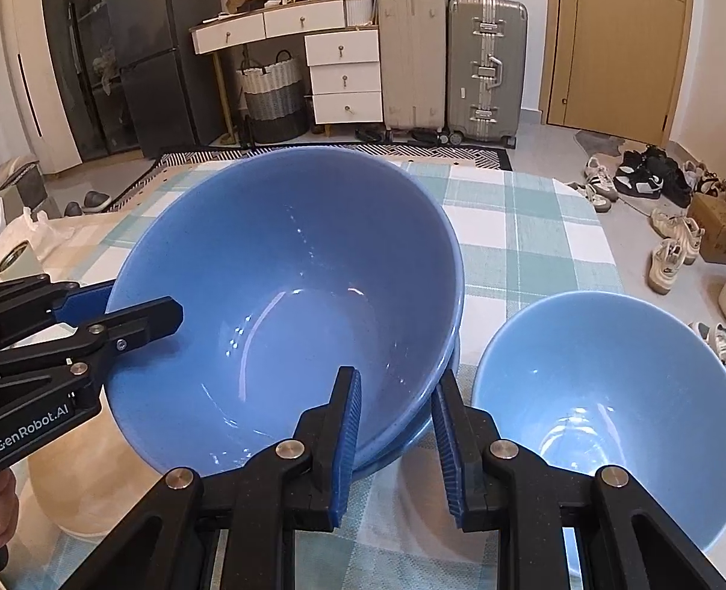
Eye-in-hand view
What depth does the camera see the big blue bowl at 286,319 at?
It's roughly 213 millimetres from the lens.

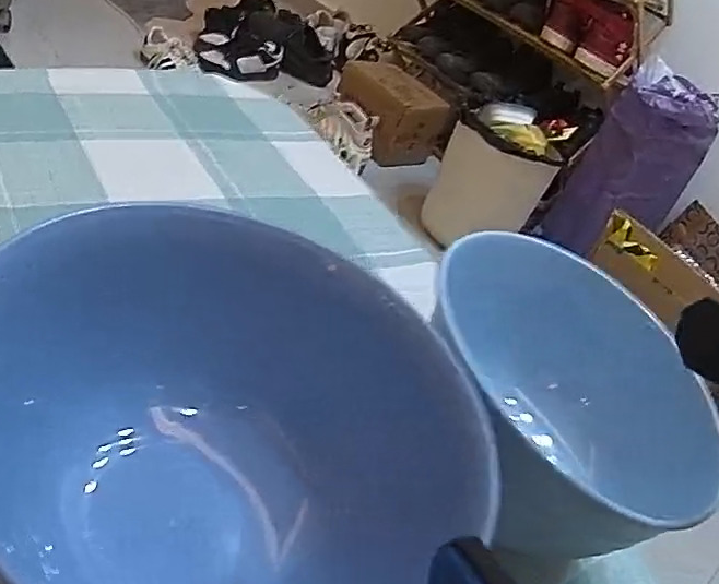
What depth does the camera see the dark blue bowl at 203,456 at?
It's roughly 298 millimetres from the lens.

